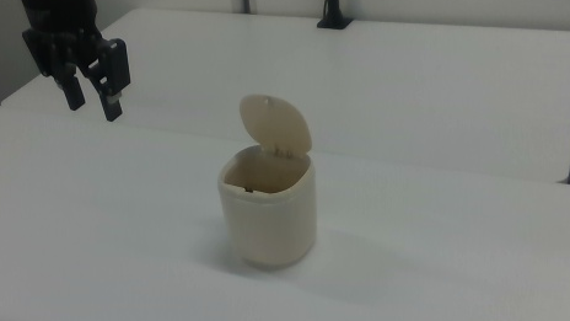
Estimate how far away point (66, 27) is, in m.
0.789
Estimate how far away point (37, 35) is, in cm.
86.3
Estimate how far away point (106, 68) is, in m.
0.811
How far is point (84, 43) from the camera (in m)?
0.810
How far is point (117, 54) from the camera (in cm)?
80.7
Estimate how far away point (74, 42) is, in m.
0.819
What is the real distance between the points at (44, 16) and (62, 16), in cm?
1.8
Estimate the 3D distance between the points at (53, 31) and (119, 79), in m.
0.090
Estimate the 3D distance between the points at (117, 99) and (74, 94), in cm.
7.0
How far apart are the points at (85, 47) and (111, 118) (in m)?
0.095
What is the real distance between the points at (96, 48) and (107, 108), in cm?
7.8
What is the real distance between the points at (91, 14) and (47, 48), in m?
0.104
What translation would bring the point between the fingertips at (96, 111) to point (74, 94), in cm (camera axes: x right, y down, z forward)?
-2.7, -2.1, 0.2
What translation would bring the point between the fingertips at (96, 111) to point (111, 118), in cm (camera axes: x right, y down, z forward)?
2.2, 1.1, -2.6
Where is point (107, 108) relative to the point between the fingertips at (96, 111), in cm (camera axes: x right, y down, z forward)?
1.9, 0.0, -3.5
